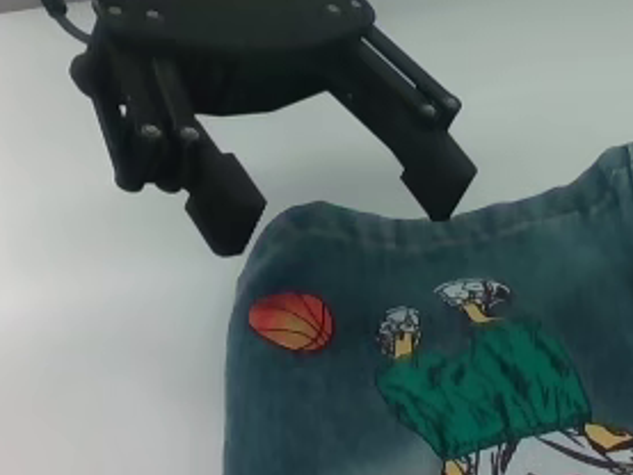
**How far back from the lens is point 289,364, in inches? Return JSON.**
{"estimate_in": 16.4}

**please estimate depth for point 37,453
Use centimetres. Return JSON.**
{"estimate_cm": 41.7}

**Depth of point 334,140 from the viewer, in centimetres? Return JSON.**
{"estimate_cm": 56.5}

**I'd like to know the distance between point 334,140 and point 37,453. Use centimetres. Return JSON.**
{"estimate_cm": 20.1}

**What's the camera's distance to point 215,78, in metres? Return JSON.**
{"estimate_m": 0.372}

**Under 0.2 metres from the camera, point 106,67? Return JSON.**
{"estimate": false}

